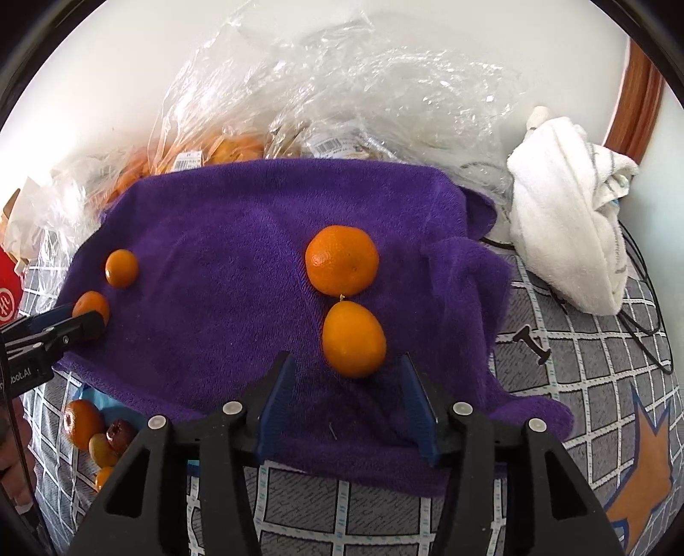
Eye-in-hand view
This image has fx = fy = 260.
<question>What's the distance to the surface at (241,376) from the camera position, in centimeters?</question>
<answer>13.6</answer>
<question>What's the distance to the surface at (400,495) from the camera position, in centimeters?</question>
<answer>10.3</answer>
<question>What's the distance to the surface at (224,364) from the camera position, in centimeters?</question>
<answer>13.9</answer>
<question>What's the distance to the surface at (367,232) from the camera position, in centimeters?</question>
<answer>19.3</answer>
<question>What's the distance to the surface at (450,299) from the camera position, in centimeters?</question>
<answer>13.3</answer>
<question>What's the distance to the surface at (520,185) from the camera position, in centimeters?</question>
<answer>18.6</answer>
